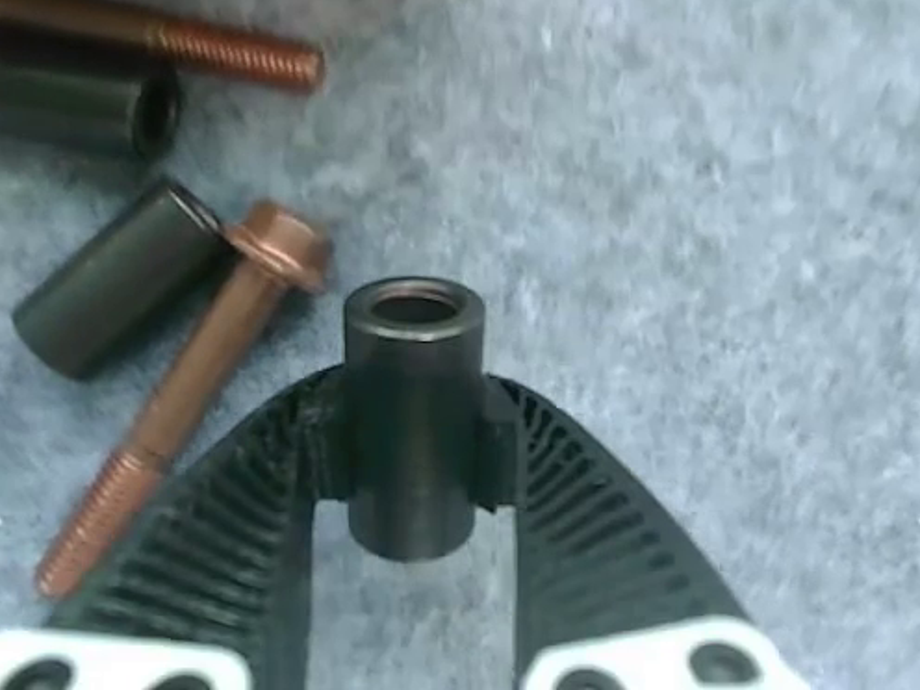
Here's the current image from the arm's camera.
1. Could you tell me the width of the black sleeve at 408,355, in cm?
1.7 centimeters
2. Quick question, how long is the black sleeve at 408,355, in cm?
3.8 centimeters
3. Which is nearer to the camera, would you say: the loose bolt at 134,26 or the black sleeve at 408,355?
the black sleeve
